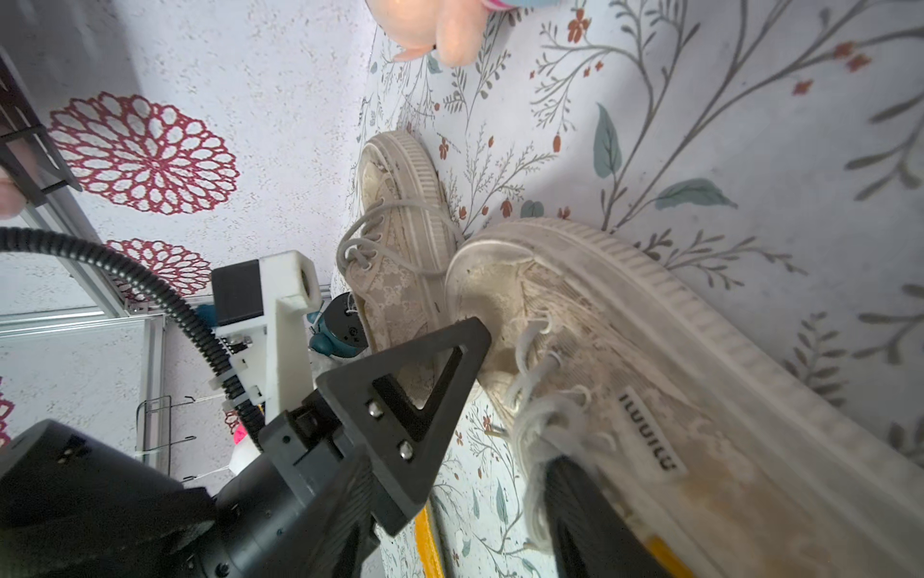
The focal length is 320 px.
Question: The gripper needs to line up with the shoe at 392,263; what side-to-side move does that take?
a) 0.053m left b) 0.053m right
Answer: a) 0.053m left

Question: How far into the scene is the shoe at 392,263, counting from the camera?
a) 0.252m b) 0.176m
Answer: a) 0.252m

